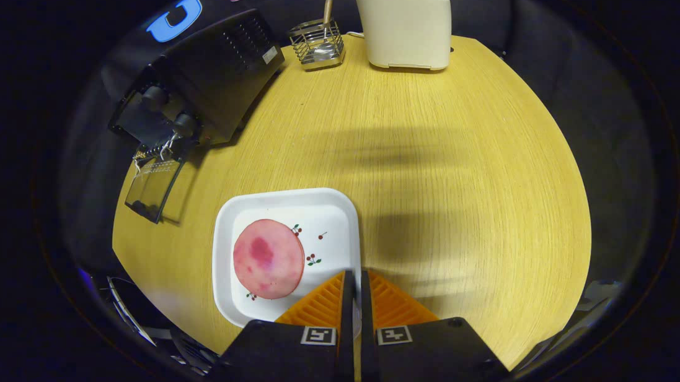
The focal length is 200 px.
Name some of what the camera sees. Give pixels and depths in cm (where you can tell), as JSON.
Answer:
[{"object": "pink food slice", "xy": [269, 259], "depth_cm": 17.5}, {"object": "toaster", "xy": [404, 22]}]

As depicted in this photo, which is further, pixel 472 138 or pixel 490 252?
pixel 472 138

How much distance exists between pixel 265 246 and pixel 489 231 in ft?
0.679

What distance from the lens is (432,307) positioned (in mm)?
128

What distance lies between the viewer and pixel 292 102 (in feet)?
0.875

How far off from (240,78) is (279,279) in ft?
1.008

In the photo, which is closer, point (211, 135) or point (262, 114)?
point (211, 135)

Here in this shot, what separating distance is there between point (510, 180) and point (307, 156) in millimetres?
215

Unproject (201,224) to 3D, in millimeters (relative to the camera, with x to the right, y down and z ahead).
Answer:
(-188, 51, 225)

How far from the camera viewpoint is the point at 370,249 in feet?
0.530

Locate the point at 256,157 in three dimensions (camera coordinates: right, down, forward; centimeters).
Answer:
(-10.6, -4.8, 23.8)

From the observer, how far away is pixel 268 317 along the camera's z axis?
0.153m

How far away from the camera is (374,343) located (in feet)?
0.194

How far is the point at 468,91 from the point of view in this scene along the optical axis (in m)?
0.200

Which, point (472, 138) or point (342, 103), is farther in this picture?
point (342, 103)

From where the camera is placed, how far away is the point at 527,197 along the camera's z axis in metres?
0.135

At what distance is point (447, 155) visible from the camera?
17.5 centimetres

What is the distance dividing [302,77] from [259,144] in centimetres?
16.7
